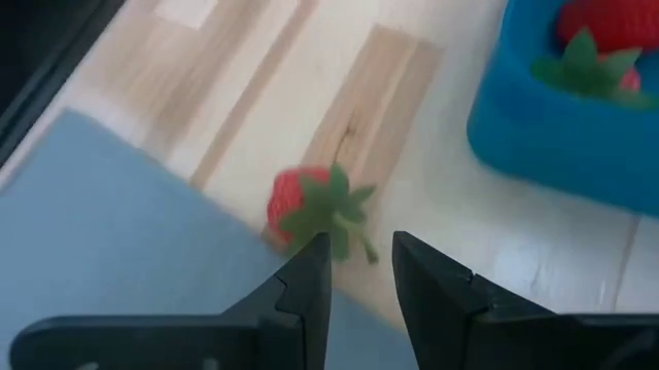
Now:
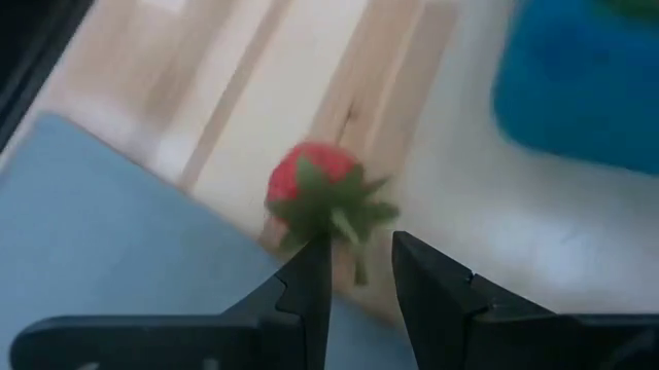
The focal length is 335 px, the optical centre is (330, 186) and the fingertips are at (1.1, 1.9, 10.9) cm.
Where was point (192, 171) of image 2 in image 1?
[203, 172]
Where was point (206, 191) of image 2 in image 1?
[215, 191]
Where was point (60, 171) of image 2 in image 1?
[79, 163]
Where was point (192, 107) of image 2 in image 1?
[205, 115]
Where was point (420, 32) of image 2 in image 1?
[411, 67]
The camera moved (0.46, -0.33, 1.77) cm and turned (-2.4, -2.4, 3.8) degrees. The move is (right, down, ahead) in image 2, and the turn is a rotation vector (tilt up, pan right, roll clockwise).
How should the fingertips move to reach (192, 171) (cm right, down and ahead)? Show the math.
Match in image 1: (203, 172)
Lens distortion: small
Corrected for the turn = (203, 172) rotated by (2.4, 2.4, -3.8) degrees = (217, 166)
Parallax in x = 217 - 192 = 25 px
Pixels from centre = 217 - 330 = -113 px
Depth = (focal length × move right - pixels from centre × move ahead) / parallax = (335 × 0.46 - (-113) × 1.77) / 25 = (154.1 - (-200.01)) / 25 = 354.11 / 25 = 14.2 cm
Right of the camera = (x - centre x) × depth / focal length = (192 - 330) × 14.2 / 335 = -5.8 cm
Down from the camera = (y - centre y) × depth / focal length = (171 - 186) × 14.2 / 335 = -0.6 cm
From the fingertips = (right, down, depth) - fingertips = (-5.8, -0.6, 14.2) - (1.1, 1.9, 10.9) = (-6.9, -2.5, 3.3) cm
If I closed now, would that point be between the fingertips? no
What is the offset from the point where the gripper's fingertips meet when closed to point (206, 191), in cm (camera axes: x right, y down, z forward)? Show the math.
Match in image 1: (215, 191)
Lens distortion: small
Corrected for the turn = (215, 191) rotated by (2.4, 2.4, -3.8) degrees = (231, 184)
Parallax in x = 231 - 206 = 25 px
Pixels from centre = 231 - 330 = -99 px
Depth = (focal length × move right - pixels from centre × move ahead) / parallax = (335 × 0.46 - (-99) × 1.77) / 25 = (154.1 - (-175.23)) / 25 = 329.33 / 25 = 13.2 cm
Right of the camera = (x - centre x) × depth / focal length = (206 - 330) × 13.2 / 335 = -4.9 cm
Down from the camera = (y - centre y) × depth / focal length = (191 - 186) × 13.2 / 335 = 0.2 cm
From the fingertips = (right, down, depth) - fingertips = (-4.9, 0.2, 13.2) - (1.1, 1.9, 10.9) = (-6.0, -1.7, 2.3) cm
If I closed now, would that point be between the fingertips? no
